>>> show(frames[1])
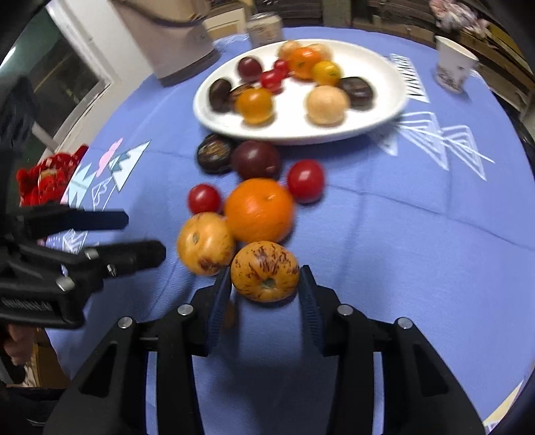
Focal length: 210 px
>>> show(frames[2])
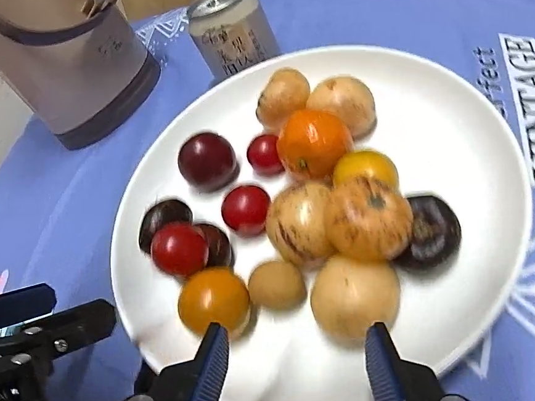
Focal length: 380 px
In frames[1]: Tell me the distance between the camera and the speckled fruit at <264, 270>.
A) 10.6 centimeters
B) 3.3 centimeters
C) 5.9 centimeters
A
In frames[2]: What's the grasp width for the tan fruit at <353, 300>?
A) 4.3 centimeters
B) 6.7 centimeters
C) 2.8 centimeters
A
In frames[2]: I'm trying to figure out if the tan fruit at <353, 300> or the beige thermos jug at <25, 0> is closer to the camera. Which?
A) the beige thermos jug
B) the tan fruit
B
